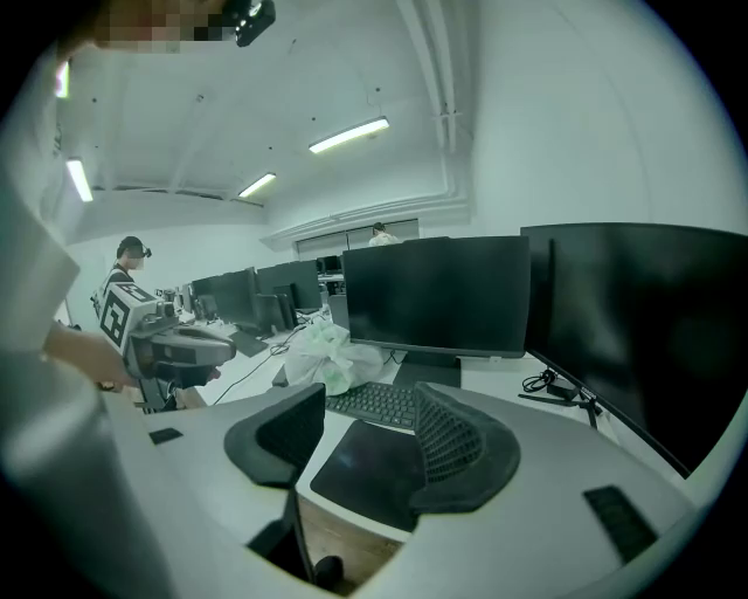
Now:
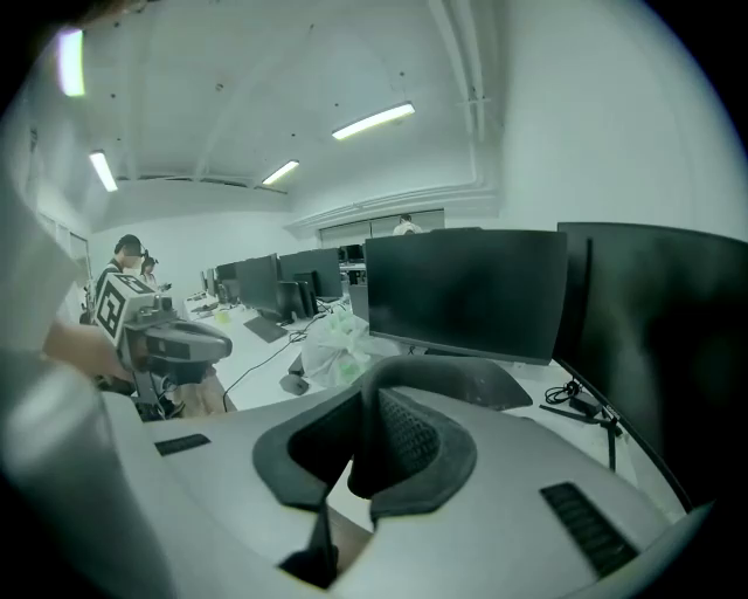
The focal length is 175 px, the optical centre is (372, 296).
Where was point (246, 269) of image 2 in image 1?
[223, 284]
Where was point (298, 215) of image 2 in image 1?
[275, 228]
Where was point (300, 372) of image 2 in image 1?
[284, 384]
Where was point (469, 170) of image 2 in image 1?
[441, 181]
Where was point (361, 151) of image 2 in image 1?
[337, 164]
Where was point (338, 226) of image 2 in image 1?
[314, 238]
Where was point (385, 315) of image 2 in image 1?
[364, 322]
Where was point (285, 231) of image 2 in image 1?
[262, 243]
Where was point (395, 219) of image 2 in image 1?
[370, 230]
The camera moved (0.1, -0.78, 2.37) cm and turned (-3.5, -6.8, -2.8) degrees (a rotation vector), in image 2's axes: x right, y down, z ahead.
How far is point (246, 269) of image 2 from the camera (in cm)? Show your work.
In image 1: (223, 284)
Lens distortion: too large to triangulate
Estimated depth ≈ 102.3 cm
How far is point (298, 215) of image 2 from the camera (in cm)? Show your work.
In image 1: (275, 228)
Lens distortion: too large to triangulate
Estimated depth ≈ 449.6 cm
